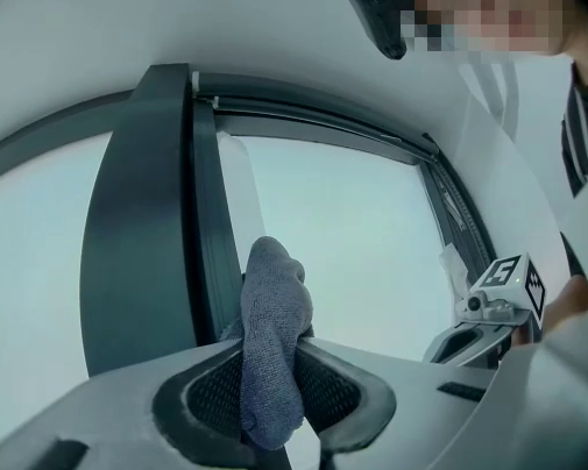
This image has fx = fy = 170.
Find the depth of the dark grey cloth at pixel <271, 335>.
Options: 4.5 centimetres | 8.1 centimetres
=> 8.1 centimetres
If I'm looking through this camera, how far away is the spot at pixel <391, 176>?
Options: 34.7 centimetres | 54.0 centimetres
=> 54.0 centimetres
Judge whether the spot at pixel <324, 214> lies more than 51 centimetres away from the camera.
Options: Yes | No
=> No
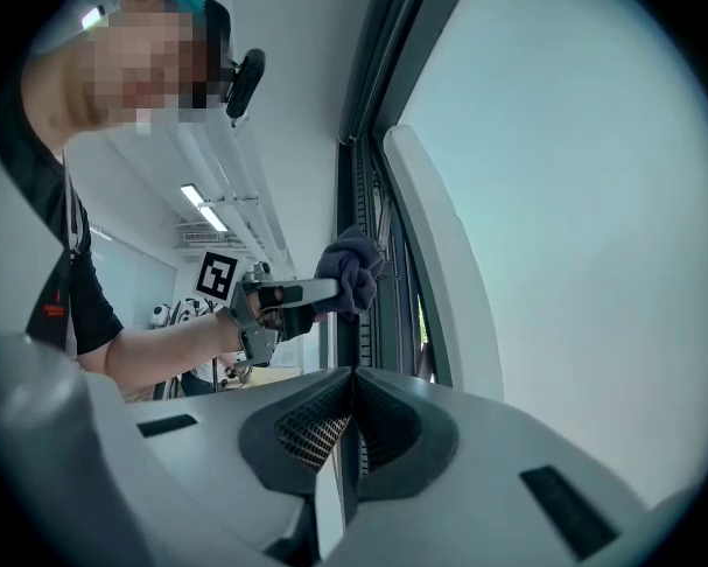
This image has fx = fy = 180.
Find the depth of the dark grey cloth at pixel <352, 274>.
Options: 10.4 centimetres | 31.8 centimetres | 21.9 centimetres | 15.1 centimetres
=> 21.9 centimetres
If I'm looking through this camera, how far away is the white sash at pixel <446, 272>?
Options: 55.3 centimetres | 117.7 centimetres | 25.9 centimetres | 12.2 centimetres
=> 25.9 centimetres
Judge whether the spot at pixel <429, 231> lies more than 20 centimetres away from the camera.
Options: Yes | No
=> Yes
